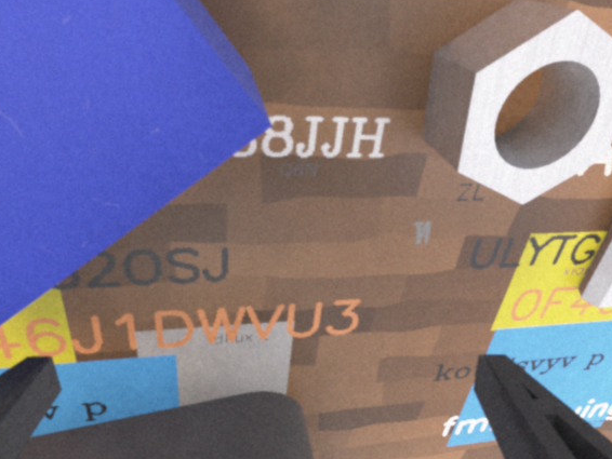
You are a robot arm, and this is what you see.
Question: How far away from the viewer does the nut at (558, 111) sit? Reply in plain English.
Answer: Roughly 9.6 cm.

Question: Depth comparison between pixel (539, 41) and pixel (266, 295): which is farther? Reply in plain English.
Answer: Pixel (266, 295), I'd say.

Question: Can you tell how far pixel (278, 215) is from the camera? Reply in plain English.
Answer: I'd estimate 10.5 cm.

